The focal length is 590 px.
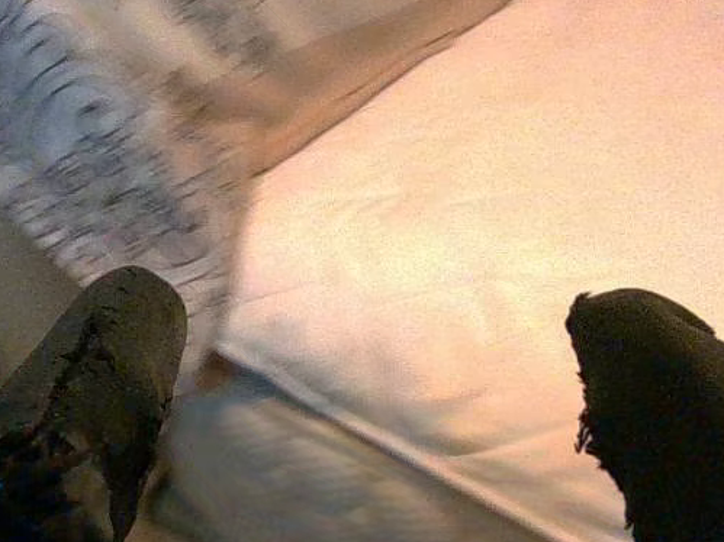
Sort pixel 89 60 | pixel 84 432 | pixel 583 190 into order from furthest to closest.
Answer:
pixel 583 190, pixel 89 60, pixel 84 432

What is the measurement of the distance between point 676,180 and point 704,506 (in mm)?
538

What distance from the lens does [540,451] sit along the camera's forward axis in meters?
0.353

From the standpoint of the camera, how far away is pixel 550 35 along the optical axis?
0.873 meters

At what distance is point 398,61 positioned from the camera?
74.6 centimetres

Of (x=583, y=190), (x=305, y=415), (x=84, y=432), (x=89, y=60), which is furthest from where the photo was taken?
(x=583, y=190)

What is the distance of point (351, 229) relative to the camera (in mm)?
464

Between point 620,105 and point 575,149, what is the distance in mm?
144

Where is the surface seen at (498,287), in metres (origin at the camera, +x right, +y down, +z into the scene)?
(0.093, 0.012, 0.415)

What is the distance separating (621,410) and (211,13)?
18.78 inches

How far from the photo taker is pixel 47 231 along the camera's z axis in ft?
1.090

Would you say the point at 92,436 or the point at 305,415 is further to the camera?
the point at 305,415

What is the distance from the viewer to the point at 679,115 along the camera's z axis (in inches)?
25.94

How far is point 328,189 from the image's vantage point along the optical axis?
508 millimetres

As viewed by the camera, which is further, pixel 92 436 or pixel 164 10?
pixel 164 10

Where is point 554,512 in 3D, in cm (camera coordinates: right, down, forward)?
(10.9, 13.7, 34.7)

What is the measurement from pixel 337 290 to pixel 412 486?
137 mm

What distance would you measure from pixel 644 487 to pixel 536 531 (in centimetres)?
30.0

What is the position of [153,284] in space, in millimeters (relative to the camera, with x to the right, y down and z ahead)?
(-34, 2, 96)

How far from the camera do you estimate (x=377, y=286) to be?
0.419m

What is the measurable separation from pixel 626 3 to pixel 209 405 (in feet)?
3.214

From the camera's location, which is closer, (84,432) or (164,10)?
(84,432)

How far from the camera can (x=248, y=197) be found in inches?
18.90
